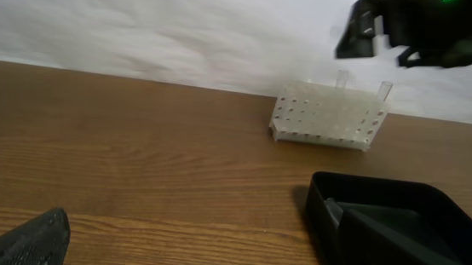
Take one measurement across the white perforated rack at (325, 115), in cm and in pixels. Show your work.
True size ≈ 18.6 cm
Edge pixels: (277, 101), (386, 114)
Size in pixels = sqrt((386 - 277)^2 + (114 - 101)^2) = 110 px
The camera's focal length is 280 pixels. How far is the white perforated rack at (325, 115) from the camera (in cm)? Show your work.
Distance from the camera = focal length * true size / size in pixels = 280 * 18.6 / 110 = 47.3 cm
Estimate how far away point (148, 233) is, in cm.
28.8
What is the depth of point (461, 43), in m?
0.26
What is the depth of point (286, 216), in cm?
33.9
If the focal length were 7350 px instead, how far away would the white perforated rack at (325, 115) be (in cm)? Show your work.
Distance from the camera = focal length * true size / size in pixels = 7350 * 18.6 / 110 = 1242.8 cm
